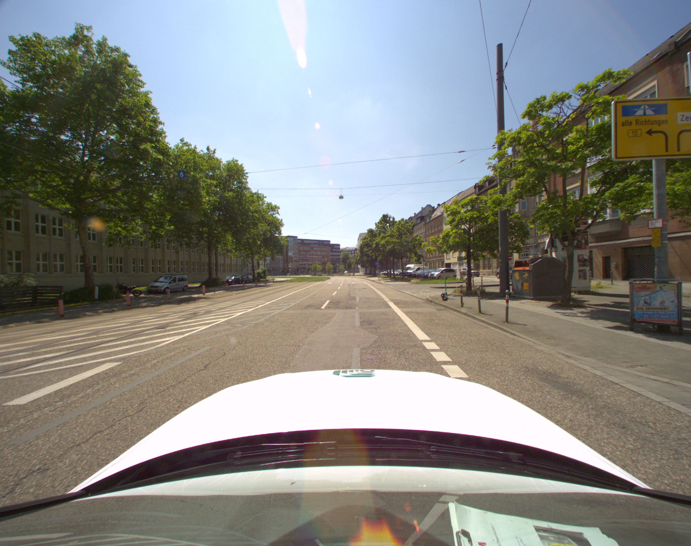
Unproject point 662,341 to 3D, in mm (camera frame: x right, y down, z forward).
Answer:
(5982, 1323, 4964)

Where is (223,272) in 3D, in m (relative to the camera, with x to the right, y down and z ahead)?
(-28.52, 0.18, 58.15)

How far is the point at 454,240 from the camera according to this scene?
1387 cm

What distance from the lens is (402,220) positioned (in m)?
37.0

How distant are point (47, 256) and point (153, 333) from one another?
97.2ft

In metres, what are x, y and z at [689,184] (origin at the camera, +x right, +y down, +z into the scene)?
(11.81, -2.99, 9.01)

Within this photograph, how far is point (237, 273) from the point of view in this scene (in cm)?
6580

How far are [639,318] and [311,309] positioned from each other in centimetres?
943

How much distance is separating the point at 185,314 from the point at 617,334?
12.7 m

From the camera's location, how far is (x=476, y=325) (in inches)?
279

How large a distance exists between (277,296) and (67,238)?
25.9 meters

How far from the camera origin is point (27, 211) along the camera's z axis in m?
22.8

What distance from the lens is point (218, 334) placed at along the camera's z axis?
6.39 metres

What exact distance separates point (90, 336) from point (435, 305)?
11392mm

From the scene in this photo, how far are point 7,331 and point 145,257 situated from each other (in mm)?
33982

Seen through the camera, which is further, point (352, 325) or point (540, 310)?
point (540, 310)

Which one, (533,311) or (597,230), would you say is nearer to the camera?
(533,311)

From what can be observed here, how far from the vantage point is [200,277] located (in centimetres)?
4884

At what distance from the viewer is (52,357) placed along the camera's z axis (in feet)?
16.1

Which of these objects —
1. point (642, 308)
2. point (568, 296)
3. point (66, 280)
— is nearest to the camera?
point (642, 308)

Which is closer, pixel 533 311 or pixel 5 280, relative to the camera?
pixel 533 311

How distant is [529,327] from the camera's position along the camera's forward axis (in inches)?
253

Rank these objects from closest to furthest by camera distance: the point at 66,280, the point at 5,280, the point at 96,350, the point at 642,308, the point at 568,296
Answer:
the point at 96,350 < the point at 642,308 < the point at 568,296 < the point at 5,280 < the point at 66,280
